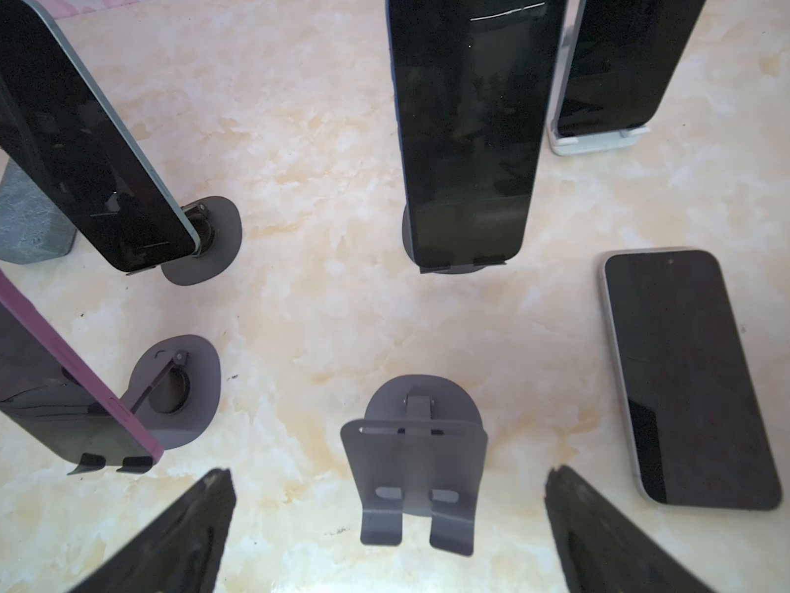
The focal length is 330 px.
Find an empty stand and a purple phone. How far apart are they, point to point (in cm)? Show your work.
Empty stand: pixel (415, 463), depth ≈ 14.6 cm
Purple phone: pixel (27, 359), depth ≈ 15.5 cm
Difference across the image ≈ 18.6 cm
Depth difference = 15.5 - 14.6 = 0.9 cm
Total distance = √(difference across the image² + depth difference²) = √(18.6² + 0.9²) = 18.6 cm
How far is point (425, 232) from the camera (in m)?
0.207
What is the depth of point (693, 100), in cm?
27.0
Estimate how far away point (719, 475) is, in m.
0.188
